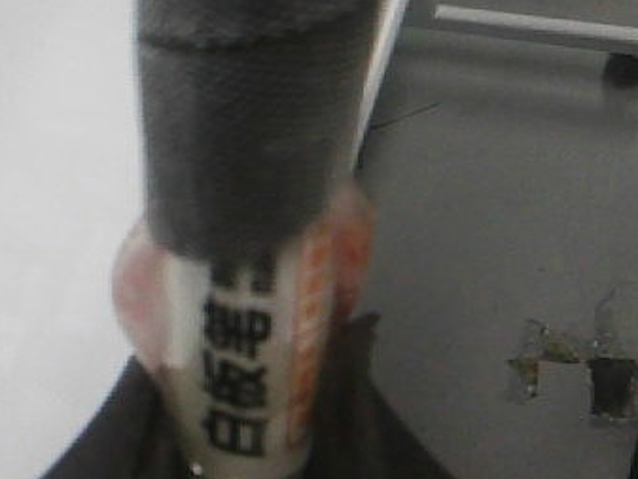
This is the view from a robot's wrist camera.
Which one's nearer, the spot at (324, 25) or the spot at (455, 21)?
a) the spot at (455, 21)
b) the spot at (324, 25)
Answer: b
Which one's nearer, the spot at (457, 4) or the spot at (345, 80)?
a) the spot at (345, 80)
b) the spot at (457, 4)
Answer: a
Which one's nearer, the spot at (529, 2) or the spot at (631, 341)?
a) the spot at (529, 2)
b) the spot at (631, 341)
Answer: b
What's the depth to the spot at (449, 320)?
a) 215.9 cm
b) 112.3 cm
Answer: b
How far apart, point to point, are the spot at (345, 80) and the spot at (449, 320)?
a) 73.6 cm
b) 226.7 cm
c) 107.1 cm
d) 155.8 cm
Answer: c
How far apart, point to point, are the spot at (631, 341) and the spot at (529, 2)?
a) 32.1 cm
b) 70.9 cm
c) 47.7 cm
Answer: c
